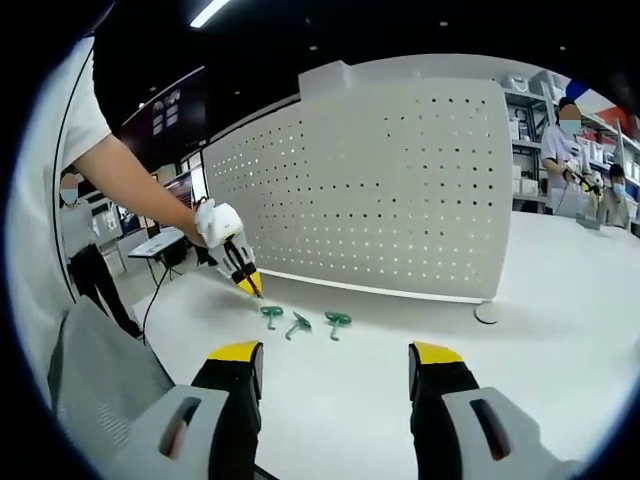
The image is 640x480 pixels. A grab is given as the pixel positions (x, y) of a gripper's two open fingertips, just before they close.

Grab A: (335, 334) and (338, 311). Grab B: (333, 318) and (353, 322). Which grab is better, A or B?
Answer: A

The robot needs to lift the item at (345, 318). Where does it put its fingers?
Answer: [[323, 327], [350, 313]]

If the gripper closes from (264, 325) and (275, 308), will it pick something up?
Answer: Yes

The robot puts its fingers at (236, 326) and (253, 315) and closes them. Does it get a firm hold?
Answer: No

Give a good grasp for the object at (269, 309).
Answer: [[253, 322], [287, 305]]

